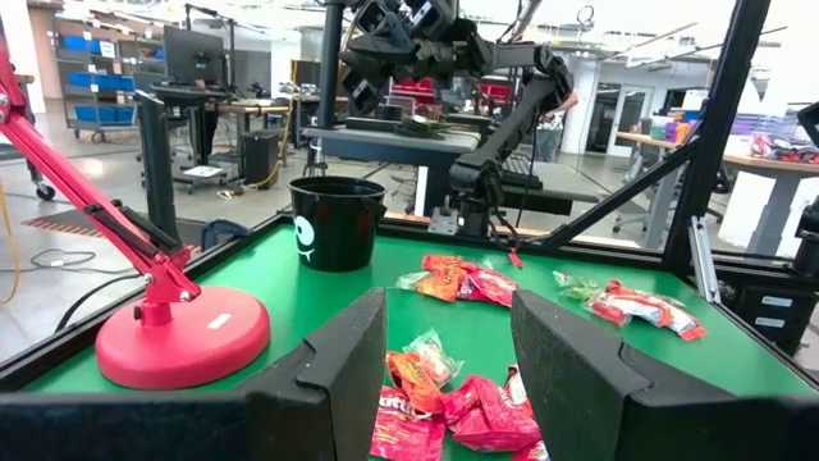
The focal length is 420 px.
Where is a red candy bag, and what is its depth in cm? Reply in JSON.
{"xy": [407, 436], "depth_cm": 30.8}
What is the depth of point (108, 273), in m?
2.335
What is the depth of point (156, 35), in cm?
486.2
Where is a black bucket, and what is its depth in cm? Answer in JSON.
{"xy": [339, 210], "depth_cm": 56.1}
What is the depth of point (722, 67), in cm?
63.0
